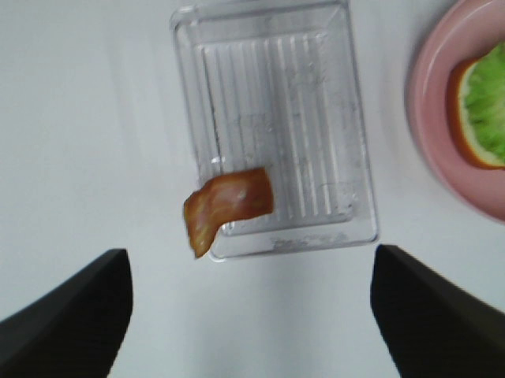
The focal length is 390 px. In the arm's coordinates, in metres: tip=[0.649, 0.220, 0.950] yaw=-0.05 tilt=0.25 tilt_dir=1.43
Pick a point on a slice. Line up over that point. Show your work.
Slice: at (476, 86)
Spot straight below the gripper: (240, 178)
Offset right in the picture ≈ 0.188 m
Offset up in the picture ≈ 0.083 m
Picture right, in the arm's axes = (cos(yaw), sin(yaw)) = (cos(-0.05), sin(-0.05)) = (0.999, -0.050)
Picture up, in the arm's axes = (-sin(yaw), cos(yaw)) = (0.050, 0.999)
Move = offset right × picture right + offset up × picture up = 0.188 × (0.999, -0.050) + 0.083 × (0.050, 0.999) = (0.192, 0.074) m
Goal = tip + move = (0.649, 0.220) + (0.192, 0.074) = (0.841, 0.294) m
Length of the move = √(0.192² + 0.074²) = 0.206 m
Already lined up (within 0.02 m)? 0.206 ≥ 0.02, so no
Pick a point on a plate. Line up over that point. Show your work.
Plate: at (470, 29)
Spot straight below the gripper: (240, 178)
Offset right in the picture ≈ 0.191 m
Offset up in the picture ≈ 0.131 m
Picture right, in the arm's axes = (cos(yaw), sin(yaw)) = (cos(-0.05), sin(-0.05)) = (0.999, -0.050)
Picture up, in the arm's axes = (-sin(yaw), cos(yaw)) = (0.050, 0.999)
Move = offset right × picture right + offset up × picture up = 0.191 × (0.999, -0.050) + 0.131 × (0.050, 0.999) = (0.197, 0.121) m
Goal = tip + move = (0.649, 0.220) + (0.197, 0.121) = (0.846, 0.341) m
Length of the move = √(0.197² + 0.121²) = 0.231 m
Already lined up (within 0.02 m)? 0.231 ≥ 0.02, so no
